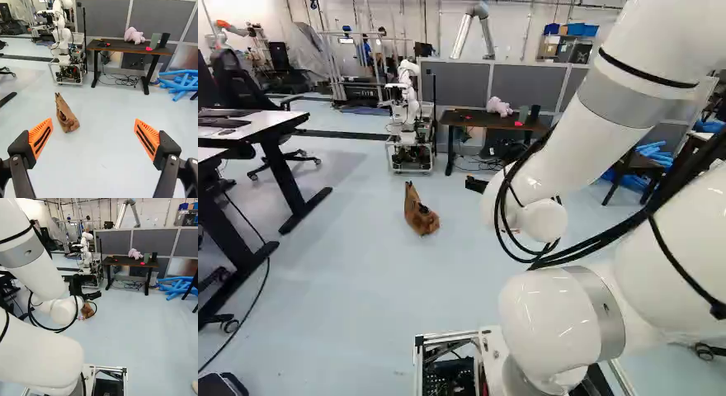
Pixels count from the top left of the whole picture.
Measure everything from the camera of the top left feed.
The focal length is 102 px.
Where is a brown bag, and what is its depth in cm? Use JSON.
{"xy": [67, 121], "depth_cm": 92.5}
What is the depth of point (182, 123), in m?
1.17
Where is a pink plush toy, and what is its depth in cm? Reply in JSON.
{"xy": [135, 36], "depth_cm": 140.9}
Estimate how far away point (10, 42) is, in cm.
418.0
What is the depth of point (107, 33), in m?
1.77
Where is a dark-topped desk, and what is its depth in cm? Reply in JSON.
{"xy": [119, 47], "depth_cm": 134.7}
